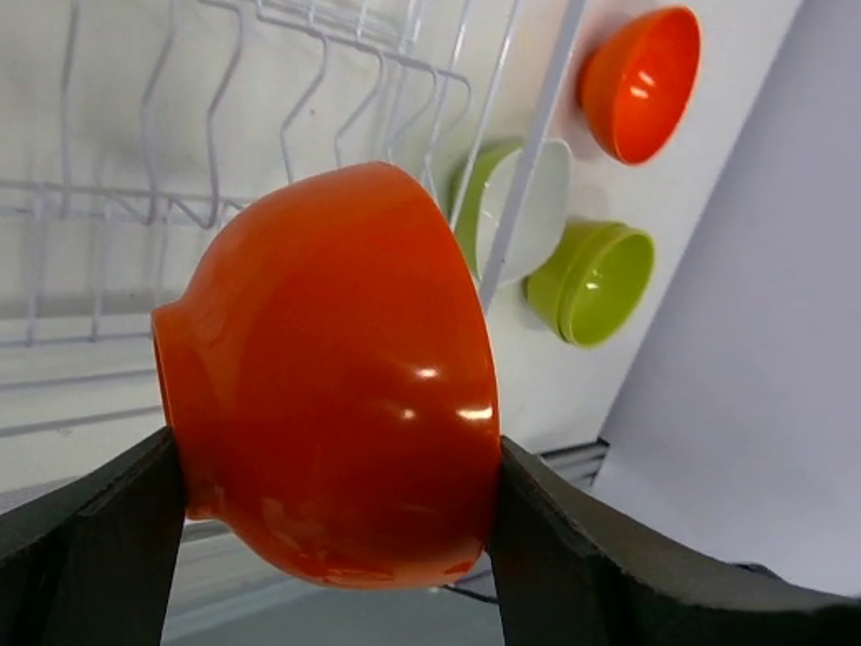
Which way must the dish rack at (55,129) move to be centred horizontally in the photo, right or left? Right.
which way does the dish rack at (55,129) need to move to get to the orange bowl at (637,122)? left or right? Right.
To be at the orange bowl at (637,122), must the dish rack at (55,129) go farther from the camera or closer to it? Farther.
